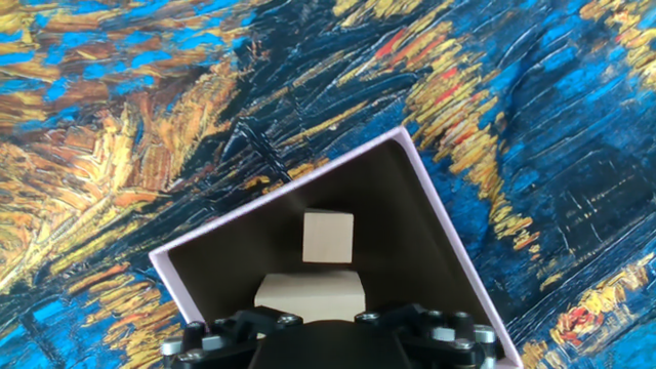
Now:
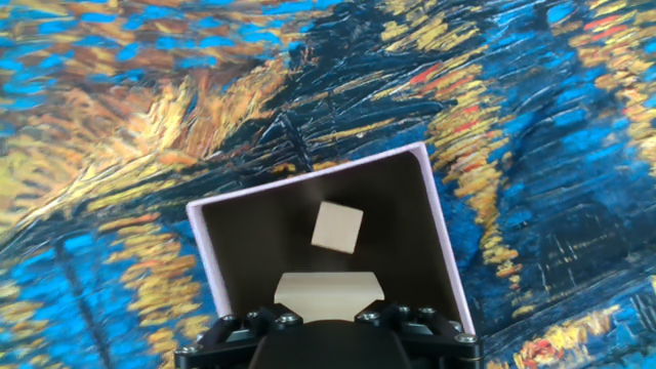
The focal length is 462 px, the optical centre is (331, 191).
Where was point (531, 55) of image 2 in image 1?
[503, 0]
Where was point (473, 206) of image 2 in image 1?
[473, 181]
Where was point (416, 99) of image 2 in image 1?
[386, 74]
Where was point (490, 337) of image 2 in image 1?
[521, 318]
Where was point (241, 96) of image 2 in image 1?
[190, 113]
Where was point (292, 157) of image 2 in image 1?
[263, 168]
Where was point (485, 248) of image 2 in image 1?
[495, 222]
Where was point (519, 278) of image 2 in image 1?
[539, 247]
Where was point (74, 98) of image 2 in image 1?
[6, 155]
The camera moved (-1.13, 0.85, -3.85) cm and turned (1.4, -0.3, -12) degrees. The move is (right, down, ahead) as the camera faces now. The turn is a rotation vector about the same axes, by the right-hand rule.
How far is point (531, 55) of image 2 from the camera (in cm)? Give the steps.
Match in image 1: (503, 0)
Lens distortion: small
Without the rotation = (503, 0) rotated by (-1.4, 0.3, 12) degrees = (539, 52)
Shift in x = 539 − 531 = 8 px, too small to triangulate
Estimated depth ≈ 34.5 cm
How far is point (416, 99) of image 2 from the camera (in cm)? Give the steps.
Match in image 1: (386, 74)
Lens distortion: small
Without the rotation = (386, 74) rotated by (-1.4, 0.3, 12) degrees = (410, 100)
Shift in x = 410 − 416 = -6 px, too small to triangulate
Estimated depth ≈ 34.5 cm
